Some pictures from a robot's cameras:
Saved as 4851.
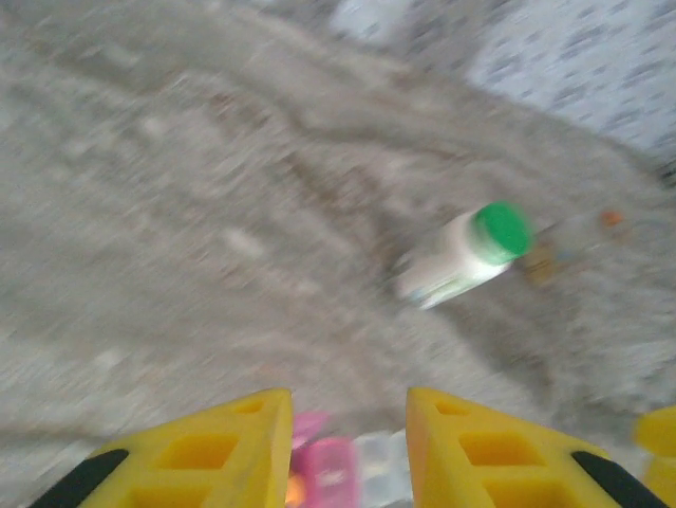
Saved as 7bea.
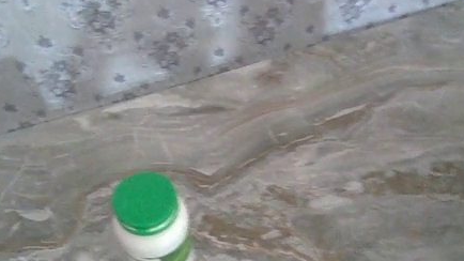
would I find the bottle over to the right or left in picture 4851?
right
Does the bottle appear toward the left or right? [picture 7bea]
left
